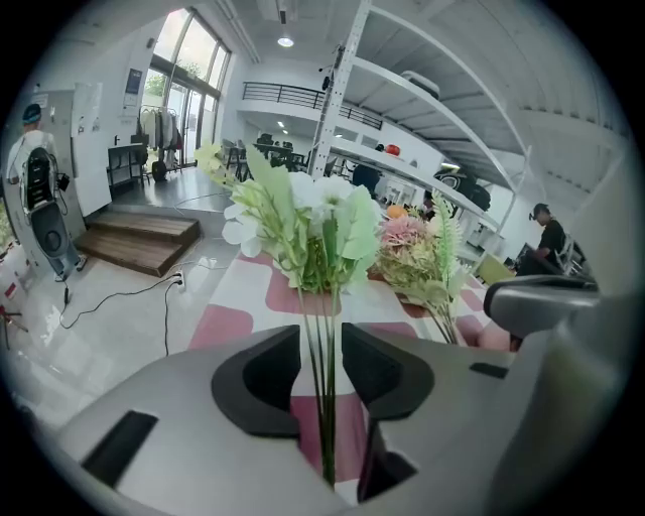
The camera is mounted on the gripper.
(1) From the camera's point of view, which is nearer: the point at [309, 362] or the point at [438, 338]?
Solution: The point at [309, 362]
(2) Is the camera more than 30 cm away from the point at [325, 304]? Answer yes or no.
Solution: No
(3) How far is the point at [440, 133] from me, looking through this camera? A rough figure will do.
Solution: About 80 cm
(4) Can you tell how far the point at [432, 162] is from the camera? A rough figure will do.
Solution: About 313 cm
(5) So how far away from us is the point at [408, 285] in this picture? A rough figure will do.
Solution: About 17 cm
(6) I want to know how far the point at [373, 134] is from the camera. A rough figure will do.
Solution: About 486 cm
